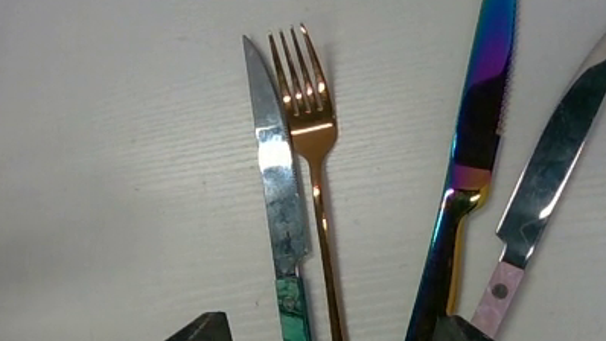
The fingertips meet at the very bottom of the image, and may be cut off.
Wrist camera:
Input: distance gripper fingertips→the copper fork at <311, 116>? Tell me briefly.
Output: About 154 mm straight-line.
Input: what sideways move puts the gripper in line with the teal-handled knife at <280, 188>? Tell me briefly.
Output: That's 23 mm left.
Input: In the direction the gripper is pointing, how far off is the rainbow knife at <483, 93>? Tell me briefly.
Output: Looks like 134 mm.
Input: left or right for the rainbow knife at <483, 93>
Tell me briefly.
Output: For the rainbow knife at <483, 93>, it's right.
Input: From the wrist camera, does the pink handle at <494, 305> show up left or right of the gripper? Tell me briefly.
Output: For the pink handle at <494, 305>, it's right.
Input: Distance the end effector must still advance to draw even with the teal-handled knife at <280, 188>? Tell me briefly.
Output: 126 mm or so.
